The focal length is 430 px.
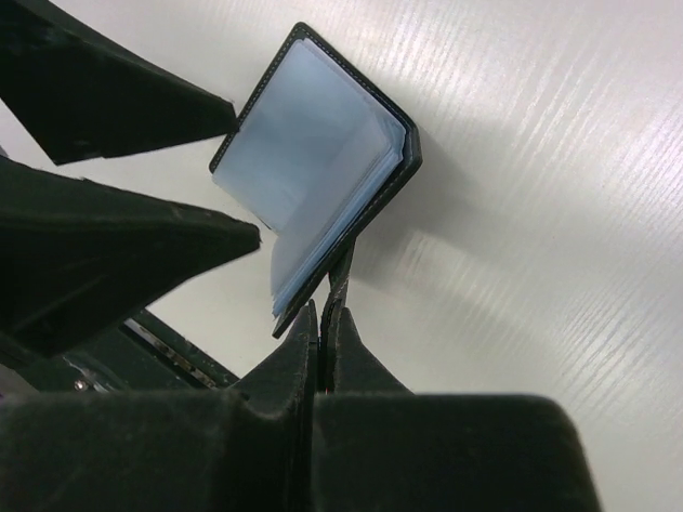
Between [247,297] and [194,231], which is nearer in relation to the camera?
[194,231]

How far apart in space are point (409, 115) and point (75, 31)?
144 mm

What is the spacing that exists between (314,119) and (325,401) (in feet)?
0.677

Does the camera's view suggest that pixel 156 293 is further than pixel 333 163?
No

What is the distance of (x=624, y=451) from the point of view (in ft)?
0.680

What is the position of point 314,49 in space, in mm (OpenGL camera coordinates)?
(-14, 110, -226)

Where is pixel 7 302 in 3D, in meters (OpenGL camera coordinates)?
(-0.091, -0.013, -0.115)

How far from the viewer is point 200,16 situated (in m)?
0.255

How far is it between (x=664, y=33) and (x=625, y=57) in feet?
0.048

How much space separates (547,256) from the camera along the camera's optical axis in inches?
8.02

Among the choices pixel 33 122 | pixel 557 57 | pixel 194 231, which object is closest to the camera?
pixel 194 231

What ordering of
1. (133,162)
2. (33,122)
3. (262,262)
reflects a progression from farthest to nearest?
(133,162), (262,262), (33,122)

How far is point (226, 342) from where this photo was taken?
0.981 ft

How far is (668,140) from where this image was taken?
17.6cm

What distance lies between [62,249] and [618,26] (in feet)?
0.728

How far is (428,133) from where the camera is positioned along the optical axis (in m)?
0.214

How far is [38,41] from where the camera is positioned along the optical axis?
0.139 metres

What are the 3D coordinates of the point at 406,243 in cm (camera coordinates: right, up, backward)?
(3.5, 0.7, -23.1)

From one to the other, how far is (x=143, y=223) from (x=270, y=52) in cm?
16.1

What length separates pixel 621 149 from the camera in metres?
0.183

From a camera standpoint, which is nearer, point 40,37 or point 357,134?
point 40,37

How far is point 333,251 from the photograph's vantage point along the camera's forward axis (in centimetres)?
16.9

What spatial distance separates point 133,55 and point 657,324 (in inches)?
9.81
